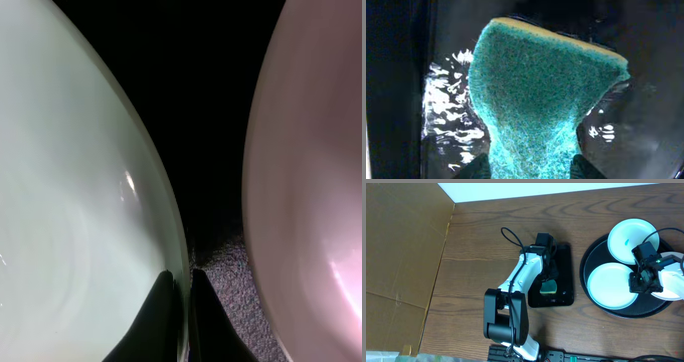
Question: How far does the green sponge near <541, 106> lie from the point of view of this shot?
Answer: Roughly 9.1 cm.

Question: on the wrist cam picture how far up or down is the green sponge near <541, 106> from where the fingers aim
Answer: Move 2.7 cm up.

